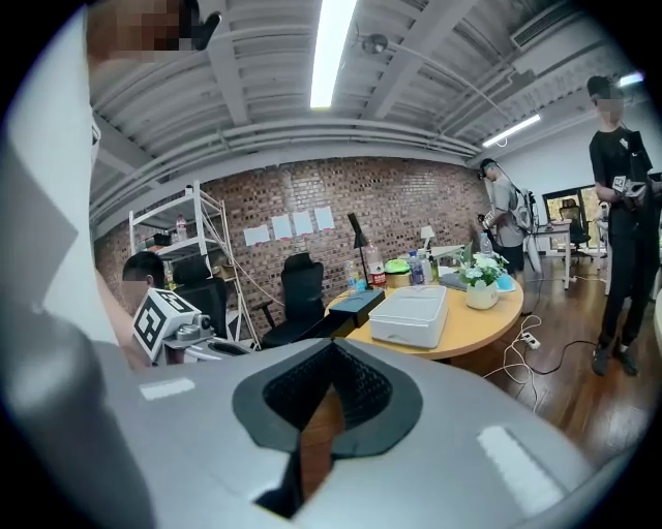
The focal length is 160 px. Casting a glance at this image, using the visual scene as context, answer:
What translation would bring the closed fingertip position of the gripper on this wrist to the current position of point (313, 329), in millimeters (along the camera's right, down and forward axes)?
(-67, 204, 461)

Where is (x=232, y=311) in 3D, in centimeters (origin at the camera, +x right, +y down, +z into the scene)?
(-119.6, 58.5, 161.2)

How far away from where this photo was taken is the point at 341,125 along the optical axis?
1.690 m

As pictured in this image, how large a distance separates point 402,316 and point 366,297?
29.1 centimetres

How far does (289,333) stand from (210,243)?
1.231 metres

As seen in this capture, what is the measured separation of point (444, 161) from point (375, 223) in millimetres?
2240

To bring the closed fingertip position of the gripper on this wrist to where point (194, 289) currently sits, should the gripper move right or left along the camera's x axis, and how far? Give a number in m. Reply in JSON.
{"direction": "left", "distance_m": 0.857}

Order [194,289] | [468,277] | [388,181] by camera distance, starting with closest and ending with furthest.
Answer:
[468,277]
[194,289]
[388,181]

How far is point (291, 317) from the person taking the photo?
154.6cm

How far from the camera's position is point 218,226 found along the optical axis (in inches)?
66.51

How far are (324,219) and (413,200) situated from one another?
59.06 inches

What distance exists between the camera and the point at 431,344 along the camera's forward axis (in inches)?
12.83

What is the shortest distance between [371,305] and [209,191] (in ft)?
7.874

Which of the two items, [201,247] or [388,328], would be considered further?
[201,247]

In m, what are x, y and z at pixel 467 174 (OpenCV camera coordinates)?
(3.033, -2.003, 2.584)

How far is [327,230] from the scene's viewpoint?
2.010m

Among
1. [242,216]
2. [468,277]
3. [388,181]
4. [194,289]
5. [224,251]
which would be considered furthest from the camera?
[388,181]

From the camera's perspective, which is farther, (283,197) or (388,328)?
(283,197)

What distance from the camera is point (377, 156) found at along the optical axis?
7.056 ft

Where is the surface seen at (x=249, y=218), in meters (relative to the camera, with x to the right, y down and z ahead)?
(-1.060, -0.559, 1.805)

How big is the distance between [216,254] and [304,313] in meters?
1.346

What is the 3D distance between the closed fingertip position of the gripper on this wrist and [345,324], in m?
0.447

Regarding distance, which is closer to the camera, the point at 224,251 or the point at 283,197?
the point at 224,251

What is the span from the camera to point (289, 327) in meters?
1.351

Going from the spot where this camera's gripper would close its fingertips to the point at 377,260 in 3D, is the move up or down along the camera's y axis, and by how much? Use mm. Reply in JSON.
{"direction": "up", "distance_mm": 61}

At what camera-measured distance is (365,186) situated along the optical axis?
211.0 centimetres

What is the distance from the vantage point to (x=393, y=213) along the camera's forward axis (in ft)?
7.192
